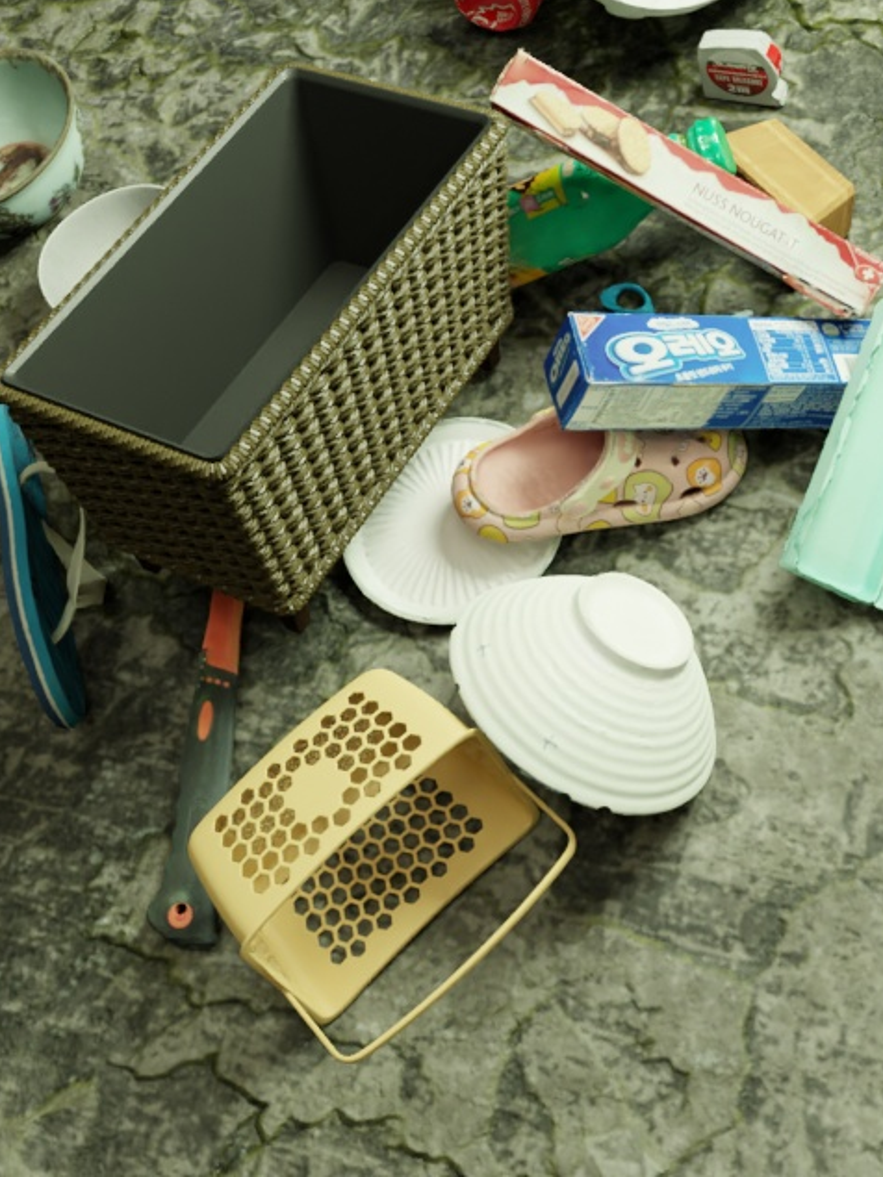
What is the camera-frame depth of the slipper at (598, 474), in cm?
110.6
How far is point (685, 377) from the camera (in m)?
1.047
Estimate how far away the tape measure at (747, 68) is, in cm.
124.9
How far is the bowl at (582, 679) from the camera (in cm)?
99.7
